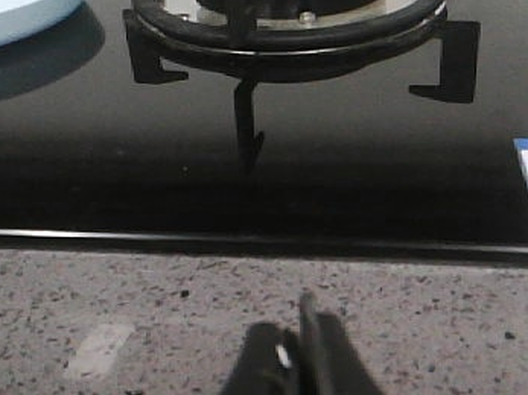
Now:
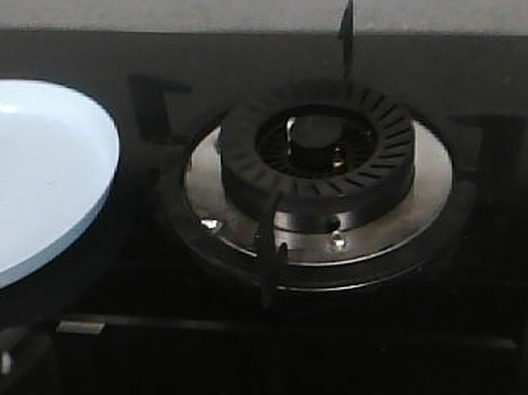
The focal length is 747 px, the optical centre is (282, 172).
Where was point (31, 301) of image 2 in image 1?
out of view
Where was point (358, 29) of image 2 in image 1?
out of view
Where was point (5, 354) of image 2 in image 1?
on the gripper
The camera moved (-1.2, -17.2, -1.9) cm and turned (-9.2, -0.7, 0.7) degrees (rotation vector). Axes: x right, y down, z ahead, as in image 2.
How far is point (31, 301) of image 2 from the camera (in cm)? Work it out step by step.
In image 1: out of view, so can't triangulate
Depth by eye ≈ 37.0 cm
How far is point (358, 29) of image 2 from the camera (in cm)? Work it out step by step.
In image 1: out of view, so can't triangulate
Depth by eye ≈ 57.5 cm
